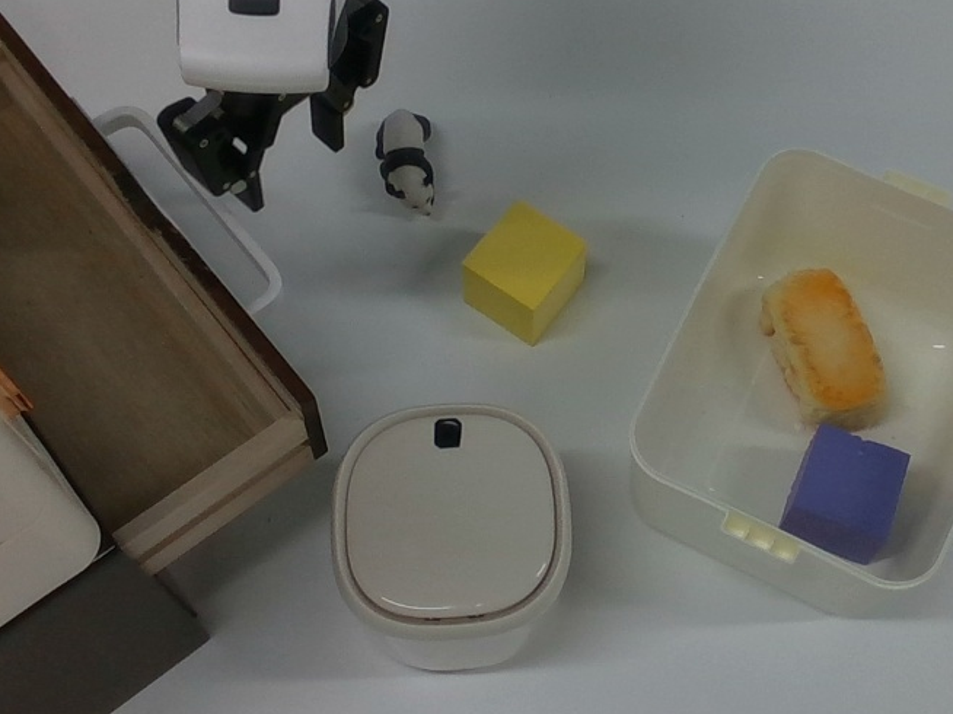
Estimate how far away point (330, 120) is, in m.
0.763
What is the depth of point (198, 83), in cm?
56.4
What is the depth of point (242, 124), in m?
0.702
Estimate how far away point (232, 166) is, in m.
0.711
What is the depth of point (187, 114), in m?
0.660
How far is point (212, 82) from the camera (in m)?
0.561
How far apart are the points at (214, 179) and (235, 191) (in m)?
0.038
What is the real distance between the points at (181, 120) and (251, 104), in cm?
3.7
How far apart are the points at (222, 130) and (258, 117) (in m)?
0.033
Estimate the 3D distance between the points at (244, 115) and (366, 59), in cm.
8.7
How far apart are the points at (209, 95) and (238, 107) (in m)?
0.016
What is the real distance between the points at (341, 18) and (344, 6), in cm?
0.6
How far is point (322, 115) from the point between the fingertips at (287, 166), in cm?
3.7
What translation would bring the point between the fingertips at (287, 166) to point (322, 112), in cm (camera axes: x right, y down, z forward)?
2.3, -3.0, -1.1
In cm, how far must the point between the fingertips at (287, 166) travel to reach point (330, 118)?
4.0
